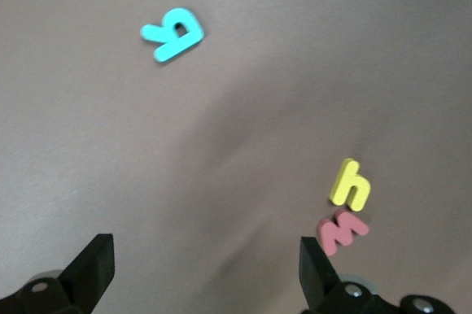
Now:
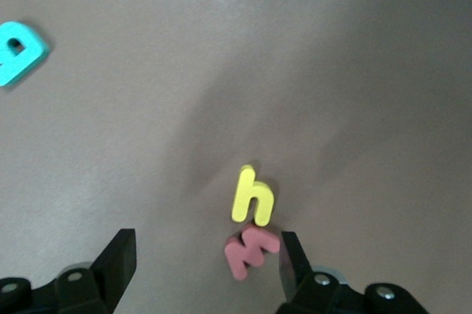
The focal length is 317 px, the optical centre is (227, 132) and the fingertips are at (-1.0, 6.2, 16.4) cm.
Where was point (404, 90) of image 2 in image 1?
out of view
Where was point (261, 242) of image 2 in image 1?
[353, 225]
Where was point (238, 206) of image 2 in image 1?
[340, 191]
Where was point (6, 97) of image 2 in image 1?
[161, 70]
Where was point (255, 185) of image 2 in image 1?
[357, 175]
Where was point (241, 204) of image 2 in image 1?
[342, 190]
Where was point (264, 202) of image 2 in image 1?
[362, 191]
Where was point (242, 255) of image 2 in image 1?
[335, 233]
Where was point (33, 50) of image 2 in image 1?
[195, 35]
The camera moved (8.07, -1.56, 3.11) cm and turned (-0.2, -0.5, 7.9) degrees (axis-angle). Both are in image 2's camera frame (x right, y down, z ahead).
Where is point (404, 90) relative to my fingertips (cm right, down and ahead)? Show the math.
Same point in image 1: out of view, so can't triangulate
Depth by eye ≈ 19.1 cm
Right of the camera ≈ 10.8 cm
Down from the camera ≈ -2.6 cm
Offset = (right, down, depth) − fingertips = (10.8, -2.6, 19.1) − (-1.0, 6.2, 16.4) = (11.8, -8.8, 2.7) cm
Would closing now pinch that exact spot? no
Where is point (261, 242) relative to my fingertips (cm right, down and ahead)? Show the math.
Same point in image 1: (353, 225)
Lens distortion: small
Corrected for the turn = (353, 225) rotated by (0.2, 0.5, -7.9) degrees = (368, 206)
Disparity in x = 368 − 261 = 107 px
Pixels from centre = 368 − 227 = 141 px
Depth = (focal length × move right − pixels from centre × move ahead) / disparity = (317 × 8.07 − 141 × 3.11) / 107 = (2558.19 − 438.51) / 107 = 2119.68 / 107 = 19.8 cm
Right of the camera = (x − centre x) × depth / focal length = (261 − 227) × 19.8 / 317 = 2.1 cm
Down from the camera = (y − centre y) × depth / focal length = (242 − 132) × 19.8 / 317 = 6.9 cm
Offset = (right, down, depth) − fingertips = (2.1, 6.9, 19.8) − (-1.0, 6.2, 16.4) = (3.1, 0.7, 3.4) cm
Would closing now pinch that exact spot? no
